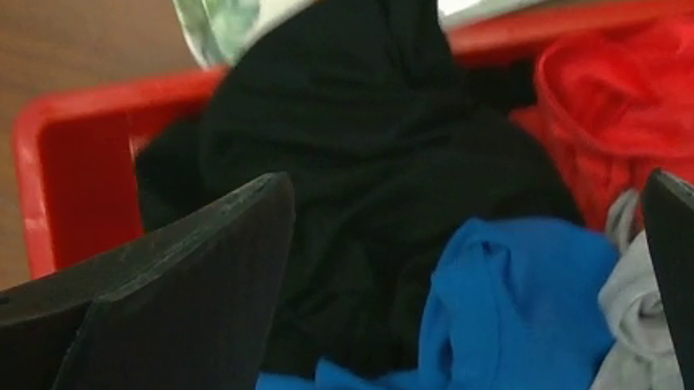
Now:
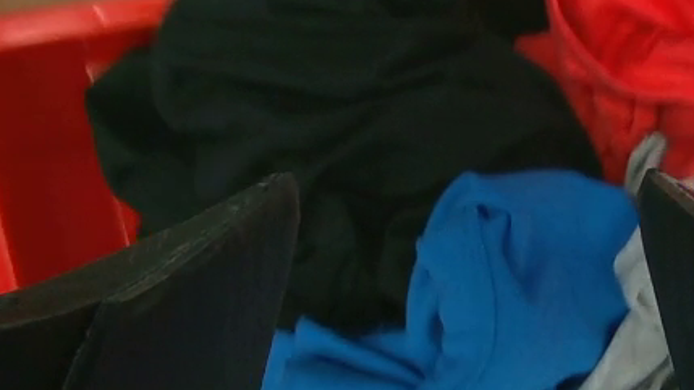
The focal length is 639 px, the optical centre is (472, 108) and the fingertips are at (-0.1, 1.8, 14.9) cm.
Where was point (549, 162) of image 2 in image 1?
[540, 212]
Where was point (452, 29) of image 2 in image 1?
[457, 100]
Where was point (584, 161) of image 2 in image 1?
[570, 212]
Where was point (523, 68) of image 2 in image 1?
[515, 135]
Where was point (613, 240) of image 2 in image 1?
[596, 278]
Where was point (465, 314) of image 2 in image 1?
[472, 340]
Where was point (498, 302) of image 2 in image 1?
[501, 327]
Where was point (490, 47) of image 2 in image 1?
[488, 117]
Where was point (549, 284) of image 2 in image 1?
[543, 315]
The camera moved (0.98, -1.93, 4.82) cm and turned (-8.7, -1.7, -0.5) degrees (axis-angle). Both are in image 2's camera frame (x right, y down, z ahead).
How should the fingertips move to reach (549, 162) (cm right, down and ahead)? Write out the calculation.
Same point in image 1: (540, 212)
Lens distortion: small
Corrected for the turn = (540, 212) rotated by (8.7, 1.7, 0.5) degrees = (558, 115)
Parallax in y = 115 - 162 = -47 px
Pixels from centre = 115 - 108 = 7 px
Depth = (focal length · move down - pixels from centre · move ahead) / parallax = (639 · (-1.93) - 7 · 4.82) / (-47) = (-1233.27 - 33.74) / (-47) = -1267.01 / (-47) = 27.0 cm
Right of the camera = (x - centre x) · depth / focal length = (549 - 472) · 27.0 / 639 = 3.3 cm
Down from the camera = (y - centre y) · depth / focal length = (162 - 108) · 27.0 / 639 = 2.3 cm
From the fingertips = (right, down, depth) - fingertips = (3.3, 2.3, 27.0) - (-0.1, 1.8, 14.9) = (3.4, 0.5, 12.1) cm
Is that point where the fingertips would close? no
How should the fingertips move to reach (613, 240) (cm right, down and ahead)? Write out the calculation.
Same point in image 1: (596, 278)
Lens distortion: small
Corrected for the turn = (596, 278) rotated by (8.7, 1.7, 0.5) degrees = (611, 179)
Parallax in y = 179 - 240 = -61 px
Pixels from centre = 179 - 108 = 71 px
Depth = (focal length · move down - pixels from centre · move ahead) / parallax = (639 · (-1.93) - 71 · 4.82) / (-61) = (-1233.27 - 342.22) / (-61) = -1575.49 / (-61) = 25.8 cm
Right of the camera = (x - centre x) · depth / focal length = (613 - 472) · 25.8 / 639 = 5.7 cm
Down from the camera = (y - centre y) · depth / focal length = (240 - 108) · 25.8 / 639 = 5.3 cm
From the fingertips = (right, down, depth) - fingertips = (5.7, 5.3, 25.8) - (-0.1, 1.8, 14.9) = (5.8, 3.5, 10.9) cm
Is that point where the fingertips would close? no
